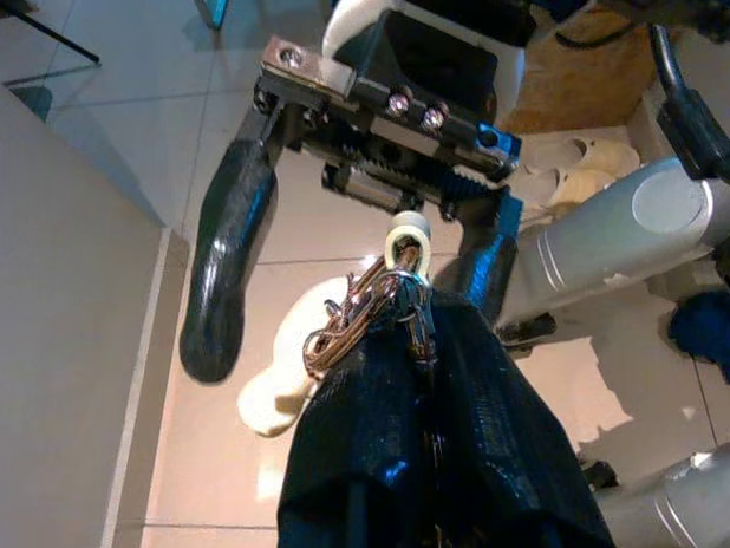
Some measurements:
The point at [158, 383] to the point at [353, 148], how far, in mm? It comes to 925 millimetres.
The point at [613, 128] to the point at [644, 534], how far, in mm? It comes to 903 millimetres.
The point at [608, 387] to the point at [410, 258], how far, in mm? It comes to 923 millimetres.
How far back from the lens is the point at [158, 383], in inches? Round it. 37 inches from the camera.
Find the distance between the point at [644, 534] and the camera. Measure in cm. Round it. 41 centimetres.
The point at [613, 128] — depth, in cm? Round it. Its depth is about 105 centimetres.
